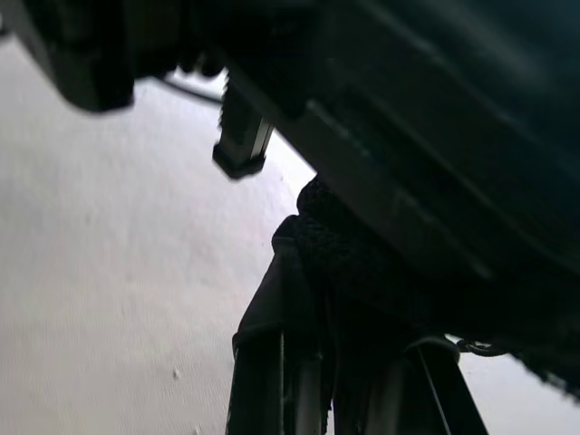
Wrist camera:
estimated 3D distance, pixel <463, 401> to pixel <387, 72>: 4.9 cm.
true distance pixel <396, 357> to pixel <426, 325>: 0.7 cm.
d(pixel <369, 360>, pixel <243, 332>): 2.2 cm.
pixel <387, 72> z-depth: 4.5 cm.
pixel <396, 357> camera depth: 6.0 cm.
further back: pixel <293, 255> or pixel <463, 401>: Pixel <293, 255>.
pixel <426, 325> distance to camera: 6.0 cm.
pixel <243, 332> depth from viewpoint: 6.2 cm.
